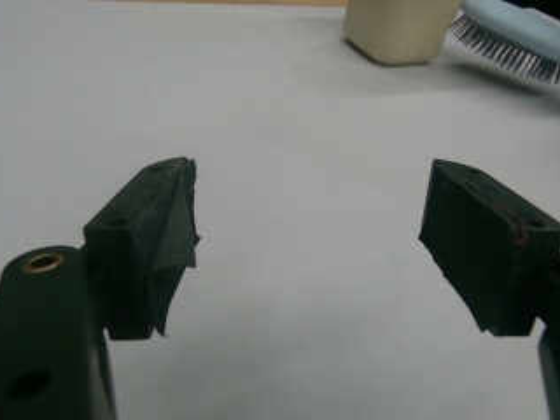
The distance separating point (545, 282) and the cup near (399, 28) is roughly 304 millimeters.
Point (511, 102) and point (497, 237) are 326 millimeters apart.
The picture puts point (25, 105) at a depth of 216 millimeters.
Of the cup near (399, 28) and point (286, 144), the one in front from the camera's view is point (286, 144).
The distance between the lens and point (545, 282) is 74 millimeters.
In terms of distance to the camera, between point (153, 37) and point (254, 198) the larger belongs to point (153, 37).
